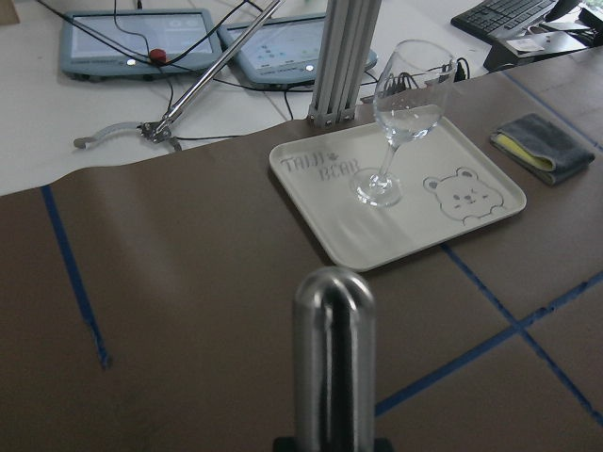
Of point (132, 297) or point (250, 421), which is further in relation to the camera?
point (132, 297)

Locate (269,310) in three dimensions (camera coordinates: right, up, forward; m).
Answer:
(-0.032, -0.081, 0.434)

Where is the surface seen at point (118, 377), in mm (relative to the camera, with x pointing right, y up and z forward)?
(-158, -128, 377)

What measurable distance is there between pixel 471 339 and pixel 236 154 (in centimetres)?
34.0

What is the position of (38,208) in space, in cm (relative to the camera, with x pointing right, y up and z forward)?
(-27.5, 2.1, 45.6)

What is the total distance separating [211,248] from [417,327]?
0.752ft

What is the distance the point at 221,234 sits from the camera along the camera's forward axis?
1.555 feet

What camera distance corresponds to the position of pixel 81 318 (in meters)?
0.400

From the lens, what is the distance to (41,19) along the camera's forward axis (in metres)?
0.802

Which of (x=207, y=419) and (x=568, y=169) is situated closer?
(x=207, y=419)

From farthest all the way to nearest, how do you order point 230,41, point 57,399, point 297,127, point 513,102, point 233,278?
point 230,41, point 513,102, point 297,127, point 233,278, point 57,399

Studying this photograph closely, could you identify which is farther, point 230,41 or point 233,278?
point 230,41

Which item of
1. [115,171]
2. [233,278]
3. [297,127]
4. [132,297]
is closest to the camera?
[132,297]

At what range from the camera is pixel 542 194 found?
590mm

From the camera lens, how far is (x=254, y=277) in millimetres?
451

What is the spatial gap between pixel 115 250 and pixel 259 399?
207mm

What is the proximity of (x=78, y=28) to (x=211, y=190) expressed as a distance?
0.518 metres

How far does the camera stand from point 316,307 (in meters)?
0.103

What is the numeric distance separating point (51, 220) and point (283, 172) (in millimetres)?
257

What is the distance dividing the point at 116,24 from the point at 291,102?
1.184 ft

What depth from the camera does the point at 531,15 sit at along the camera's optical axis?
40.27 inches

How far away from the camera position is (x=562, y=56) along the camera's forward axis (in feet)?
2.644

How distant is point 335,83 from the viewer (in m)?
0.580
